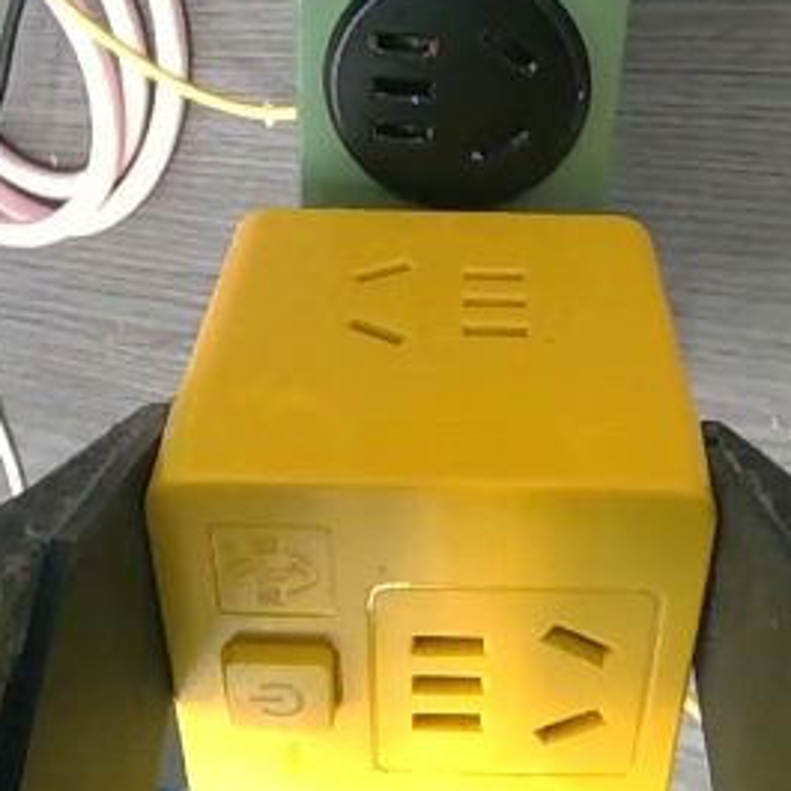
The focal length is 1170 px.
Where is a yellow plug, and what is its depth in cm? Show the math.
Location: (431, 496)
Endpoints: (150, 518), (711, 531)
Size in the image = √((711 − 150)² + (531 − 518)²) = 561 px
Real size ≈ 5.6 cm
Depth = focal length × real size / size in the image = 1170 × 5.6 / 561 = 11.7 cm
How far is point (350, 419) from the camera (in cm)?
12.3
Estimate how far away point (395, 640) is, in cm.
12.5
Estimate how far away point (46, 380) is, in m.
0.36
